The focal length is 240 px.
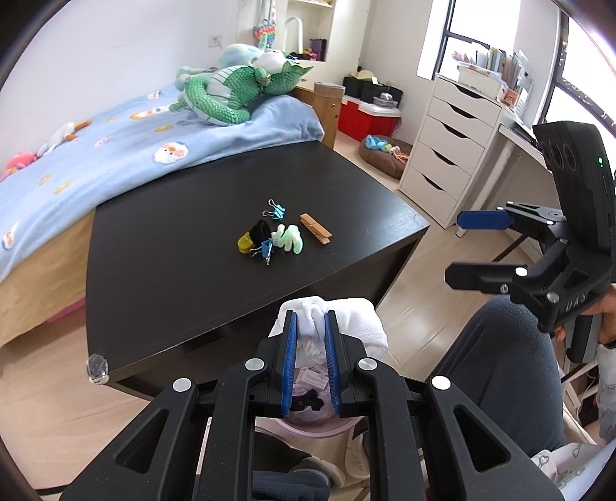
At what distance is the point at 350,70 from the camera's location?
54.28 inches

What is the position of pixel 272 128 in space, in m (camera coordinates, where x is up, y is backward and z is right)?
(0.339, -0.535, -0.098)

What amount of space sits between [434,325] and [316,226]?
604 mm

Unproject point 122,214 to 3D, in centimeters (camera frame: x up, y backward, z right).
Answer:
(8.9, -33.9, -35.9)

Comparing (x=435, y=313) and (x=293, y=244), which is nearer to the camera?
(x=293, y=244)

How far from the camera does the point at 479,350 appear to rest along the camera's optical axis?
7.95 inches

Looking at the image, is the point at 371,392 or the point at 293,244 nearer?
the point at 371,392

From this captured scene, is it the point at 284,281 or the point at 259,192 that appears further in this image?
the point at 259,192

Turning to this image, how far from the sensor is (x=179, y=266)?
0.939ft

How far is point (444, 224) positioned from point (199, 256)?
3.689ft

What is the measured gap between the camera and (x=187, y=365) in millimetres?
311

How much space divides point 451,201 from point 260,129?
0.910m

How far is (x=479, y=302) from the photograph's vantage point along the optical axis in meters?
0.781

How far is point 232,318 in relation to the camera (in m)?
0.252

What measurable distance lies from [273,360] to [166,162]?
512 millimetres

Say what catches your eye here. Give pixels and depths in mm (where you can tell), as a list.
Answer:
- crumpled white tissue (347, 320): 128 mm
- pink trash bin (308, 428)

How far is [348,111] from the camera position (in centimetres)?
149.5

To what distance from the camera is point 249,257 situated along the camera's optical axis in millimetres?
310
